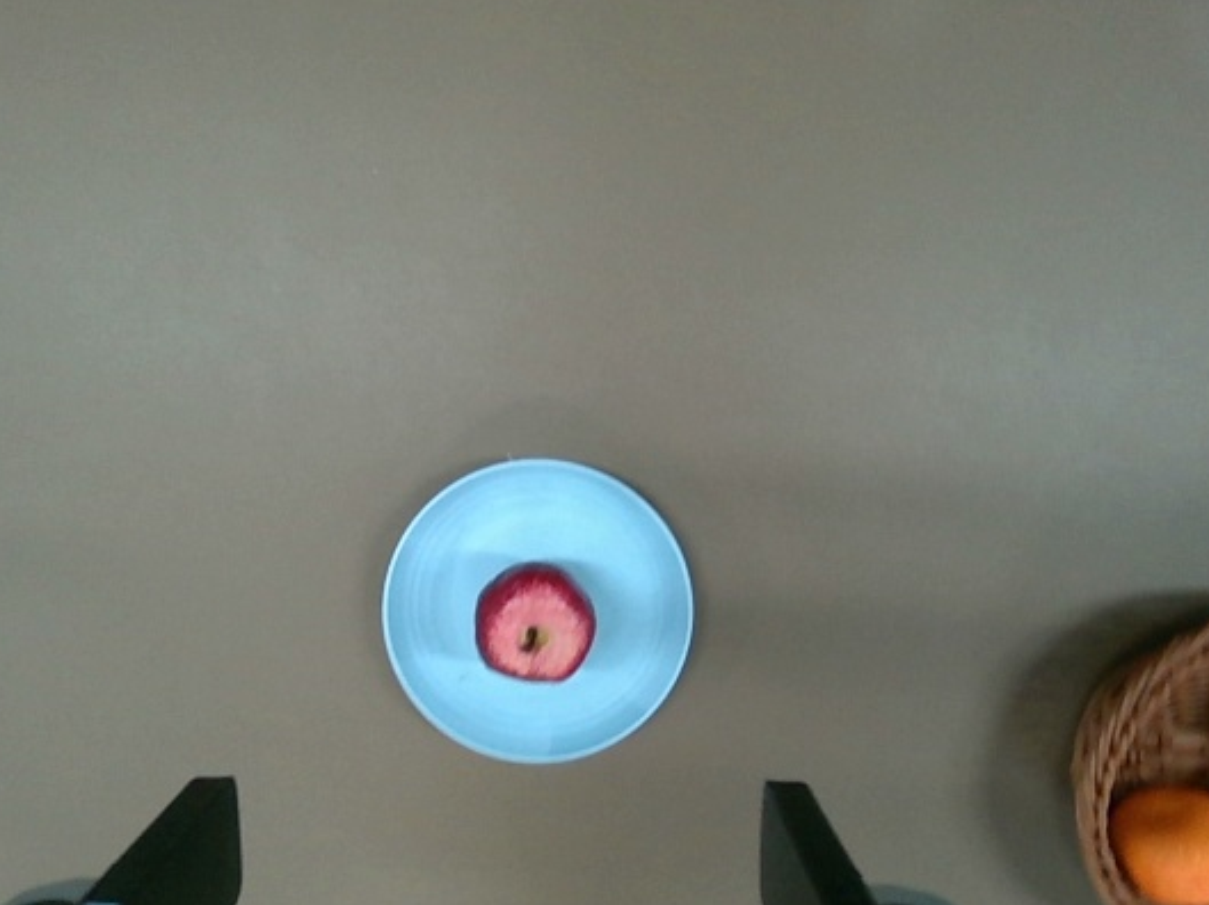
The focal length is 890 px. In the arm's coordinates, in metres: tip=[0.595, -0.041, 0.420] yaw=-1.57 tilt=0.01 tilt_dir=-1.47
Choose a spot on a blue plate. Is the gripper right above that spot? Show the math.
Blue plate: pixel (526, 510)
Spot straight below the gripper: (535, 537)
Gap right in the picture ≈ -0.005 m
Gap up in the picture ≈ 0.018 m
Picture right, in the arm's axes = (cos(yaw), sin(yaw)) = (cos(-1.57), sin(-1.57)) = (0.001, -1.000)
Picture up, in the arm's axes = (-sin(yaw), cos(yaw)) = (1.000, 0.001)
Move = gap right × picture right + gap up × picture up = -0.005 × (0.001, -1.000) + 0.018 × (1.000, 0.001) = (0.018, 0.005) m
New position = tip + move = (0.595, -0.041) + (0.018, 0.005) = (0.613, -0.036) m
Length of the move = √(0.018² + 0.005²) = 0.019 m
Lined up (within 0.02 m)? 0.019 < 0.02, so yes
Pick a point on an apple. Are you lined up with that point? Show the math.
Apple: pixel (535, 615)
Spot straight below the gripper: (535, 537)
Gap right in the picture ≈ 0.001 m
Gap up in the picture ≈ -0.035 m
Picture right, in the arm's axes = (cos(yaw), sin(yaw)) = (cos(-1.57), sin(-1.57)) = (0.001, -1.000)
Picture up, in the arm's axes = (-sin(yaw), cos(yaw)) = (1.000, 0.001)
Move = gap right × picture right + gap up × picture up = 0.001 × (0.001, -1.000) + (-0.035) × (1.000, 0.001) = (-0.035, -0.001) m
New position = tip + move = (0.595, -0.041) + (-0.035, -0.001) = (0.560, -0.042) m
Length of the move = √((-0.035)² + (-0.001)²) = 0.035 m
Lined up (within 0.02 m)? 0.035 ≥ 0.02, so no
